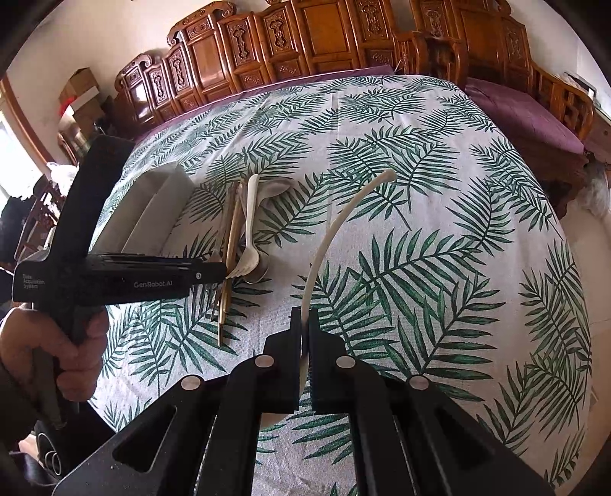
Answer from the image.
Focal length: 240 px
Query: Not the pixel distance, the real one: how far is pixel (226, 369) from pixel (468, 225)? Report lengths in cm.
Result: 25.6
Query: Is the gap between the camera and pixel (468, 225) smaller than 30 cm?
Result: yep
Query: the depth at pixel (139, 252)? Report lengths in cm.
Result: 24.1
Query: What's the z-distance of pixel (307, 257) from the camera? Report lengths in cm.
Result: 21.3
